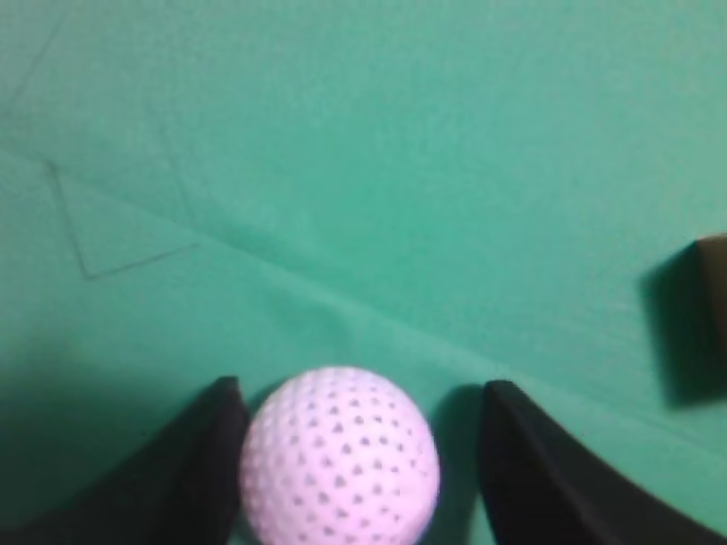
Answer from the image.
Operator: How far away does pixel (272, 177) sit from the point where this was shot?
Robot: 14.8 centimeters.
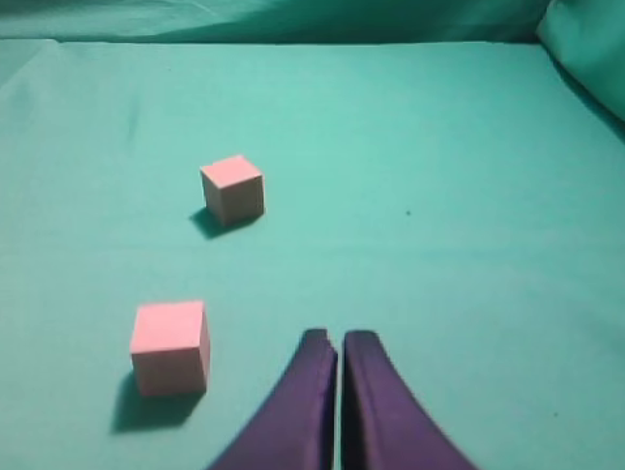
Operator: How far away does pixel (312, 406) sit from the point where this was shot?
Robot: 8.8 centimeters.
